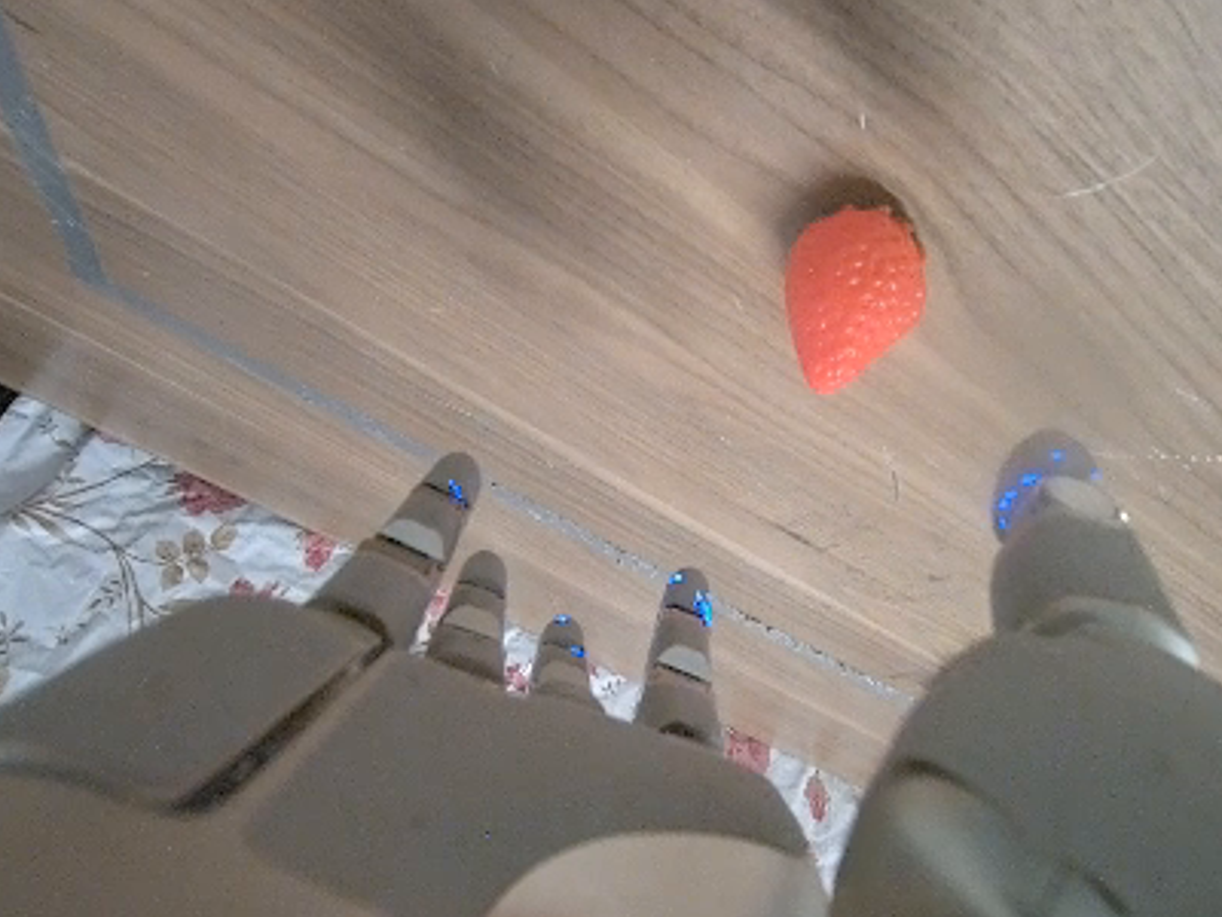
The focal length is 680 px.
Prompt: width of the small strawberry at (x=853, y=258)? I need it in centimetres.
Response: 3.5 centimetres

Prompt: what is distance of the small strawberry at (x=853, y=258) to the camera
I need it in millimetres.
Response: 179 millimetres

